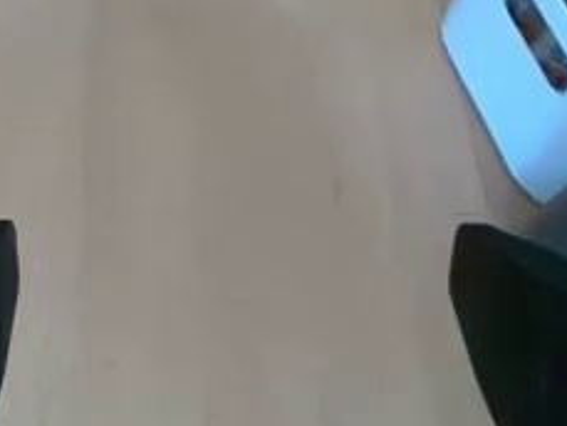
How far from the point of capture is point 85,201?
32.2cm

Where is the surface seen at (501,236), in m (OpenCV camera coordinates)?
(0.026, 0.003, 0.106)

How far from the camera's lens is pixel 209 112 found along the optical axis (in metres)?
0.362

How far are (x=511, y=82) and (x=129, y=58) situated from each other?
177 millimetres

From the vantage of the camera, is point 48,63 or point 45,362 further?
point 48,63

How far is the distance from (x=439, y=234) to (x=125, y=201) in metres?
0.142

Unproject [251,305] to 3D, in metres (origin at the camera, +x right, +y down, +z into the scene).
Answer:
(-0.014, 0.036, 0.329)

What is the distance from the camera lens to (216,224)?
1.111 ft

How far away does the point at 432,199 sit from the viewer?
15.07 inches

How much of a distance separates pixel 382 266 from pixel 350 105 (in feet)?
0.270

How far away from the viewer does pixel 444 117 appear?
0.407 meters

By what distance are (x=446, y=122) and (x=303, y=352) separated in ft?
0.480

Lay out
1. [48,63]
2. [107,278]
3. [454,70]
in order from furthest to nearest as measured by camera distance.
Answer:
[454,70] → [48,63] → [107,278]

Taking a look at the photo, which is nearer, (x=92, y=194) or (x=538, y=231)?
(x=92, y=194)

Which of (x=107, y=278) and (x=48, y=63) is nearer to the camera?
(x=107, y=278)

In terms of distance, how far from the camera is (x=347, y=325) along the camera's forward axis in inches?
13.38

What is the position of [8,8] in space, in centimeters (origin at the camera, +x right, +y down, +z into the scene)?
(-12.6, -9.4, 35.0)

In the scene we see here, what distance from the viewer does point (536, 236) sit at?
1.174 ft

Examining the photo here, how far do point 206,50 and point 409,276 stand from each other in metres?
0.138

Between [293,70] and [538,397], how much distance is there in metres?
0.310

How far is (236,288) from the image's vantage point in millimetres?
330

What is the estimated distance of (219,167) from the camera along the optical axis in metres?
0.351

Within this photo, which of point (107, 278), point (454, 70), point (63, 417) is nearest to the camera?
point (63, 417)
